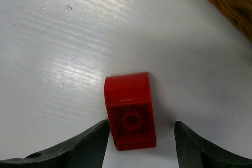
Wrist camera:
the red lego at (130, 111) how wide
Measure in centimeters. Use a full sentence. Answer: The red lego at (130, 111) is roughly 3.2cm across.
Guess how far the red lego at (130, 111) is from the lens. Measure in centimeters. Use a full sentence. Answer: The red lego at (130, 111) sits 12.4cm from the camera.
